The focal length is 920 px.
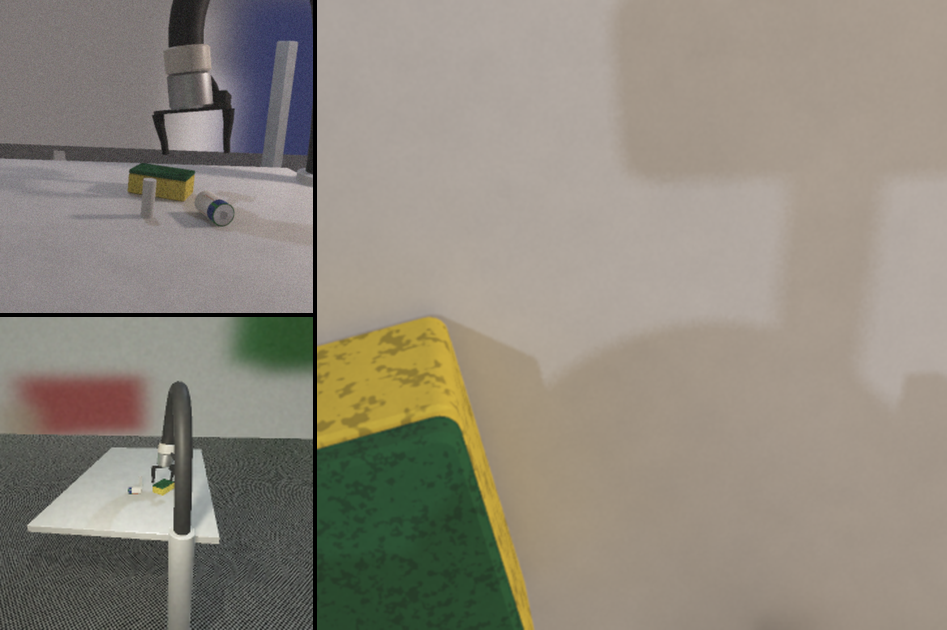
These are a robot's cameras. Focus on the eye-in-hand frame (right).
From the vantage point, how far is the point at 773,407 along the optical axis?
0.173 m

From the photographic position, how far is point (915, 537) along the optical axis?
0.196m

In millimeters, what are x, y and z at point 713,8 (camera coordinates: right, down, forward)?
(12, -46, 140)

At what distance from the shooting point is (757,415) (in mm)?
173

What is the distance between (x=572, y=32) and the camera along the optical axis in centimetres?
13.6

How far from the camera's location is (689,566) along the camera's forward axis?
0.185 metres

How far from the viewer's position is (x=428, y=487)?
0.386ft

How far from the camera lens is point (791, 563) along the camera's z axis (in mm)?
191

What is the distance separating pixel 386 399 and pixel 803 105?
0.264 ft

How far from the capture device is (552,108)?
140 mm

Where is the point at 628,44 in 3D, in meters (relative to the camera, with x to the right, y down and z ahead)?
(-0.001, -0.041, 0.139)

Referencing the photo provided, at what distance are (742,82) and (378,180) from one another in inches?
2.31

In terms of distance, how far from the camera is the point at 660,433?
0.557ft

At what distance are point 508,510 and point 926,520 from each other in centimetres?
8.8

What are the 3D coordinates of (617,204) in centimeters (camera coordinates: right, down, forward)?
(-0.2, -1.8, 14.9)

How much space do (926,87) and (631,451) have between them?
8.1 cm
